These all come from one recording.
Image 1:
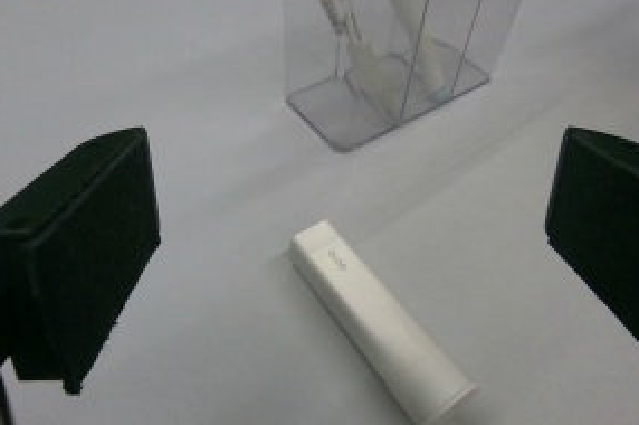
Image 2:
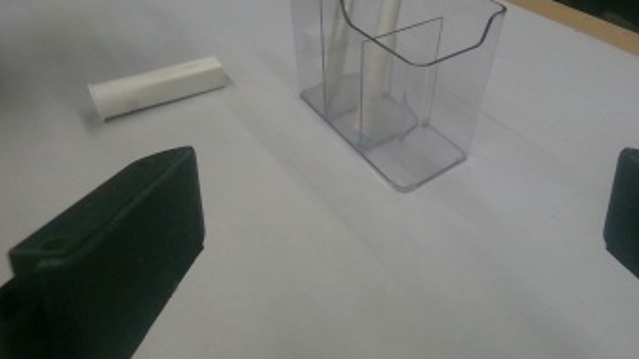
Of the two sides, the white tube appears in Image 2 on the left.
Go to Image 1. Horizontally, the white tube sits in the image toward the right.
